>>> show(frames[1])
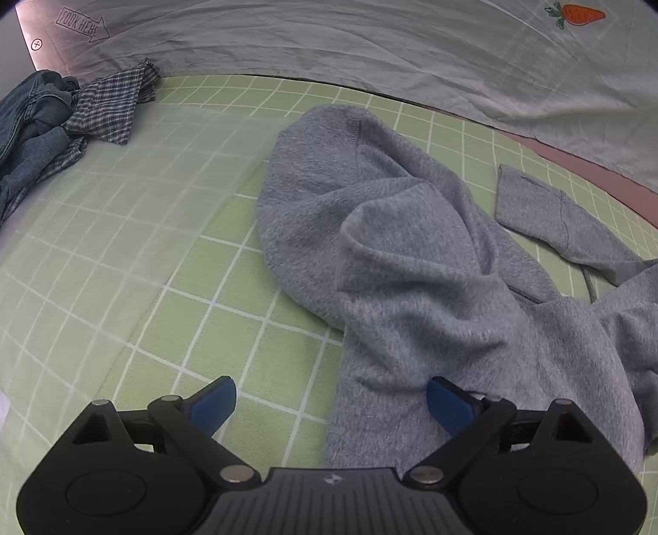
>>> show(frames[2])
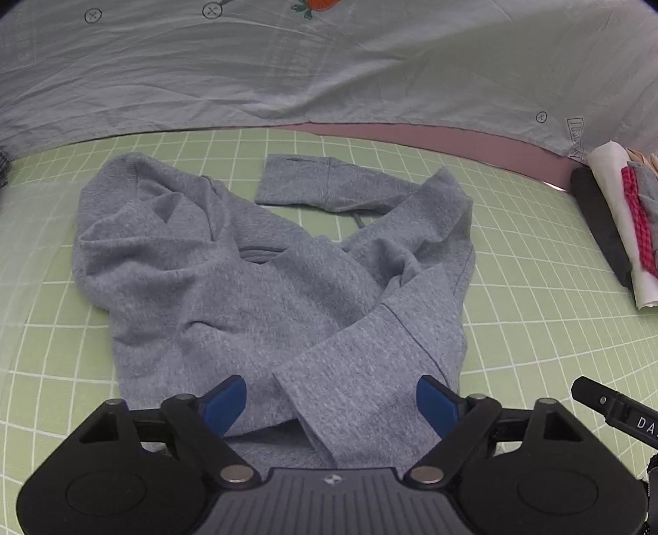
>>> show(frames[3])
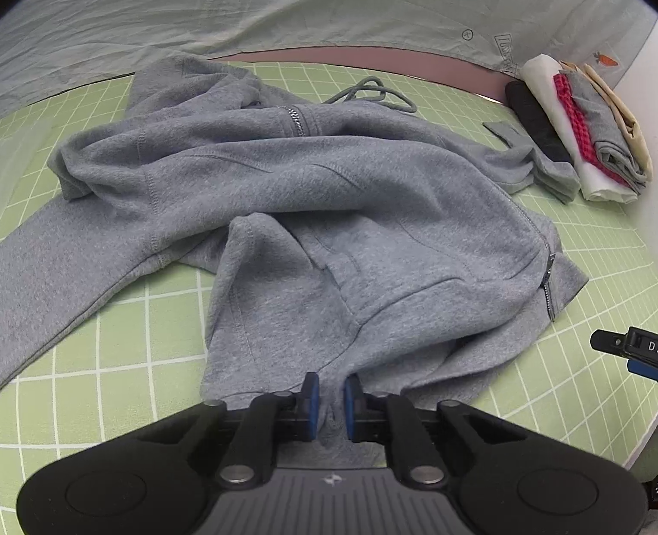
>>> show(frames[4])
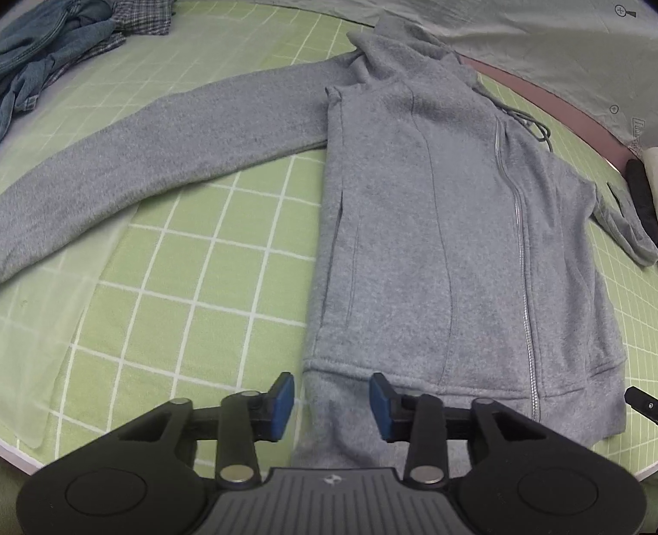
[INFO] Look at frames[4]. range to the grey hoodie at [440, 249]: 9.1 in
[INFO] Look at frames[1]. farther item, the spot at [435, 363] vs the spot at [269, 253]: the spot at [269, 253]
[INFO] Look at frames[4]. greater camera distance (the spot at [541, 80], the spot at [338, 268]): the spot at [541, 80]
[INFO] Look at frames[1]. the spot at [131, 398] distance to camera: 6.1 in
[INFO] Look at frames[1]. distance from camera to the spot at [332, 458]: 5.1 in
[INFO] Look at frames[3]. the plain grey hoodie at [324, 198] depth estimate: 8.3 in
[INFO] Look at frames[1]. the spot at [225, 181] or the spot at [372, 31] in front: the spot at [225, 181]
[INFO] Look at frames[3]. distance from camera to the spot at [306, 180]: 8.0 in
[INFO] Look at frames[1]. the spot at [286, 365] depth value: 6.9 in
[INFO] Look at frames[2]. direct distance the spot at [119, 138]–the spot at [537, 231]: 25.1 in
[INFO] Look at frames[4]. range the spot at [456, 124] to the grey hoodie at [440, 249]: 6.8 in
